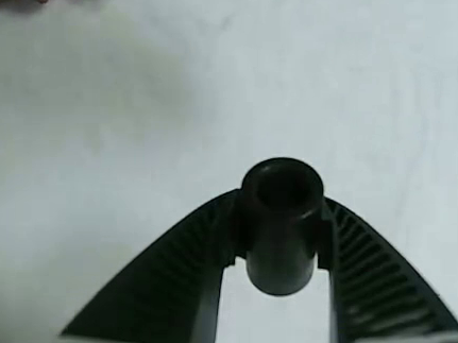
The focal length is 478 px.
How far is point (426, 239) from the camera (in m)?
0.21
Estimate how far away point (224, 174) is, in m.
0.19
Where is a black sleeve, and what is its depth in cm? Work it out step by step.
Position in the image: (282, 252)
Opposite edges: (241, 227), (323, 227)
Size in pixels = 323 - 241 = 82 px
Physical size ≈ 2.0 cm
Distance = focal length · physical size / size in pixels = 478 · 2.0 / 82 = 11.7 cm
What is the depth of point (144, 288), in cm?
9.3
